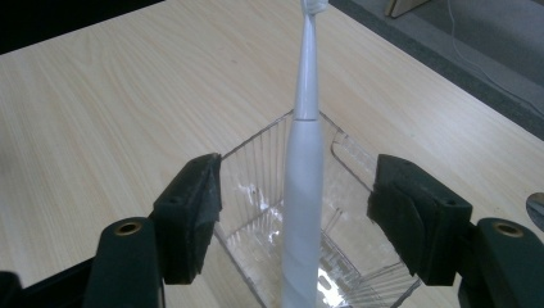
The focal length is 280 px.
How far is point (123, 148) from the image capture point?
0.933 ft

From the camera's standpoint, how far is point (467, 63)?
3.699ft

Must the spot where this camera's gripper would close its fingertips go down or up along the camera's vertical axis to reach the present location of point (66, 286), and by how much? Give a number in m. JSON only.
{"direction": "down", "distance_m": 0.022}

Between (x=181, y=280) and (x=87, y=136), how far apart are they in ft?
0.93

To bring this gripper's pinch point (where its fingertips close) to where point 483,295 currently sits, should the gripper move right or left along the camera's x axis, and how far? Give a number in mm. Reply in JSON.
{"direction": "right", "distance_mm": 38}

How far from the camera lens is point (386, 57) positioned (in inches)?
14.51

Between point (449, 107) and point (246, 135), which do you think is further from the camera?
point (449, 107)

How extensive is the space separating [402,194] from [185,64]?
1.093 ft

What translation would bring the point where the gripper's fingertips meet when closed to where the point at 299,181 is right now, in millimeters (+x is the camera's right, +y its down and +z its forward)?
(7, 9, 43)

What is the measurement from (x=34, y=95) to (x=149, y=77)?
129 mm

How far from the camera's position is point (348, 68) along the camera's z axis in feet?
1.17

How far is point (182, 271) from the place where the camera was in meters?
0.07

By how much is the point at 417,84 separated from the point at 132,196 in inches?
13.55

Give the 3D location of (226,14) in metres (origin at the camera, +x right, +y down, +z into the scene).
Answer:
(-0.067, -0.207, 0.414)

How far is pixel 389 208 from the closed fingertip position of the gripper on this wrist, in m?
0.04

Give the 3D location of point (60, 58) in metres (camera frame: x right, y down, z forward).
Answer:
(-0.269, -0.122, 0.354)

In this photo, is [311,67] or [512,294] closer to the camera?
[512,294]

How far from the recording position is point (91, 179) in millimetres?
265

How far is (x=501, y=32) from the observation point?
4.041 ft

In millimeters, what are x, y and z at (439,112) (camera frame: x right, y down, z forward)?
(193, -48, 319)

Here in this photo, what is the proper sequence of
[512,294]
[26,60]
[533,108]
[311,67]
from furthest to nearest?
[533,108] > [26,60] > [311,67] > [512,294]

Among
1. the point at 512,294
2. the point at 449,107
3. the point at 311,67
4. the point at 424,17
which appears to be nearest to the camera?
the point at 512,294

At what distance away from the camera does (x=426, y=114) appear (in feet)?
1.04

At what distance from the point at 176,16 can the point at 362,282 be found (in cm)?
41.7

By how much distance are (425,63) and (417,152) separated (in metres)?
1.03

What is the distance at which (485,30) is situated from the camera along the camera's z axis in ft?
4.07

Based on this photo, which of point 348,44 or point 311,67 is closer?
point 311,67
